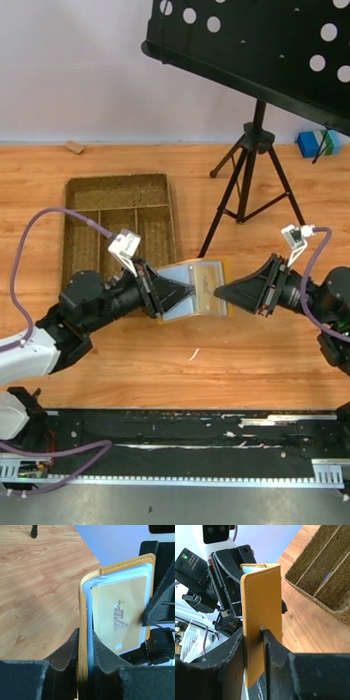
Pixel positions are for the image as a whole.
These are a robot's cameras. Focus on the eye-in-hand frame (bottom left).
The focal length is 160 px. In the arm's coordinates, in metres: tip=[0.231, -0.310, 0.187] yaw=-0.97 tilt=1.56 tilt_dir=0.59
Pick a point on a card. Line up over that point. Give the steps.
Card: at (118, 612)
Where the gripper would land: (84, 632)
Offset right in the picture ≈ 0.019 m
Offset up in the picture ≈ 0.016 m
Picture right, in the arm's axes = (cos(yaw), sin(yaw)) = (cos(-0.97), sin(-0.97)) = (0.565, -0.825)
Picture up, in the arm's axes = (-sin(yaw), cos(yaw)) = (0.825, 0.565)
Move = offset right × picture right + offset up × picture up = 0.019 × (0.565, -0.825) + 0.016 × (0.825, 0.565) = (0.024, -0.007) m
Goal = tip + move = (0.231, -0.310) + (0.024, -0.007) = (0.255, -0.317) m
Length of the move = √(0.024² + (-0.007)²) = 0.025 m
Already lined up (within 0.02 m)? 0.025 ≥ 0.02, so no
